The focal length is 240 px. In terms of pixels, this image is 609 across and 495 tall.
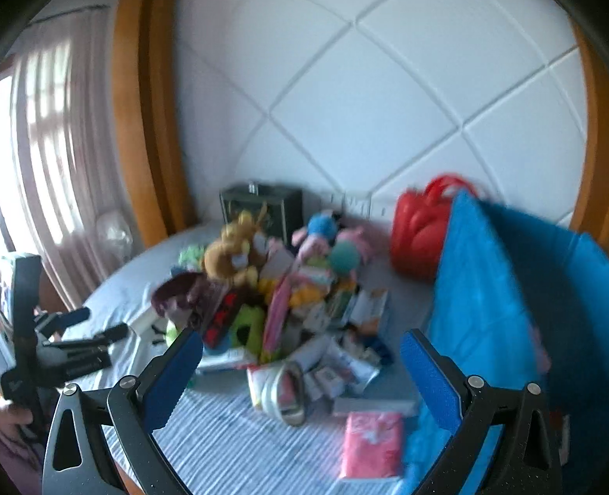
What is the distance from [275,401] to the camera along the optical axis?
1.070ft

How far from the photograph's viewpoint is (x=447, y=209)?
519 millimetres

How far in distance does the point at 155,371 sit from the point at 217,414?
1.250ft

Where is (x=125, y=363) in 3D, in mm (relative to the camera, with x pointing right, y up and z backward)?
(-413, -263, -390)

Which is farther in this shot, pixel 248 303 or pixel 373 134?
pixel 373 134

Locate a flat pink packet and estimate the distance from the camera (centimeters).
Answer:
(370, 443), 25.3 centimeters

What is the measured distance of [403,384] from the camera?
37.4 centimetres

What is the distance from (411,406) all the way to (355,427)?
10.0 centimetres

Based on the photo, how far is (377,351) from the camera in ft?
1.315

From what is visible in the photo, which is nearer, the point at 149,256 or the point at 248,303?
the point at 248,303

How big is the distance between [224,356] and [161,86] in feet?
3.159

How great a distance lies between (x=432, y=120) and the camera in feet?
1.726

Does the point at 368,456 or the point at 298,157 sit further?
the point at 298,157

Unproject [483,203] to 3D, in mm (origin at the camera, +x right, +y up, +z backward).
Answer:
(370, 94, -389)

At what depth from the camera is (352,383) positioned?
350mm

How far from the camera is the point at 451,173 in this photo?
1.858 ft

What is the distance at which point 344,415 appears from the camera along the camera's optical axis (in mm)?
314

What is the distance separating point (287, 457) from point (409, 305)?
17.62 inches
